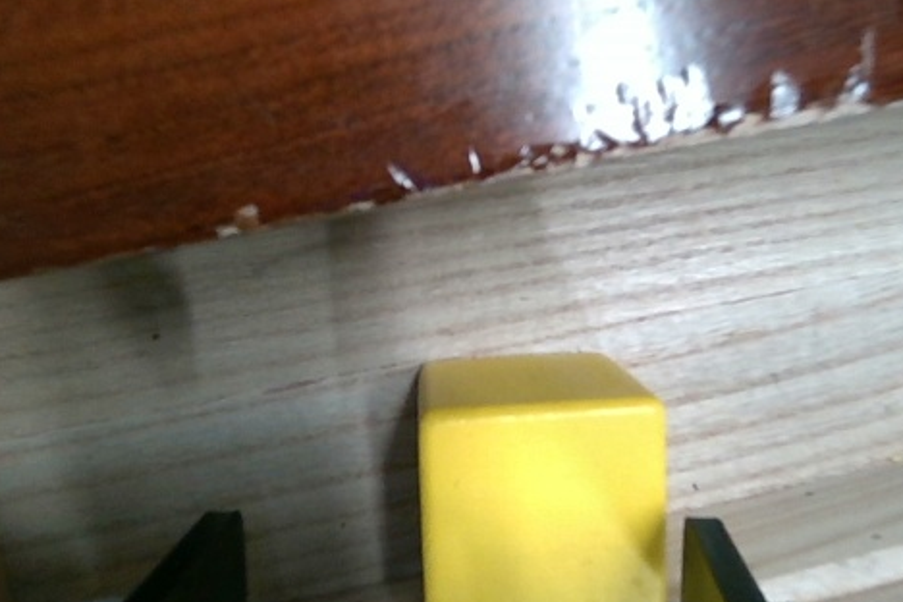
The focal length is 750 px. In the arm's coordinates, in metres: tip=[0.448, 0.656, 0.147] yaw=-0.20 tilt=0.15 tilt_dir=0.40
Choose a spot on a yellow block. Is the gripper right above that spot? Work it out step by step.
Yellow block: pixel (543, 496)
Where the gripper would land: (470, 535)
Offset right in the image ≈ 0.013 m
Offset up in the image ≈ 0.014 m
Image right, in the arm's axes = (cos(yaw), sin(yaw)) = (cos(-0.20), sin(-0.20)) = (0.980, -0.199)
Image up, in the arm's axes = (-sin(yaw), cos(yaw)) = (0.199, 0.980)
Move = offset right × image right + offset up × image up = 0.013 × (0.980, -0.199) + 0.014 × (0.199, 0.980) = (0.016, 0.011) m
Goal = tip + move = (0.448, 0.656) + (0.016, 0.011) = (0.464, 0.667) m
Distance to move = √(0.016² + 0.011²) = 0.019 m
Lined up (within 0.02 m)? 0.019 < 0.02, so yes
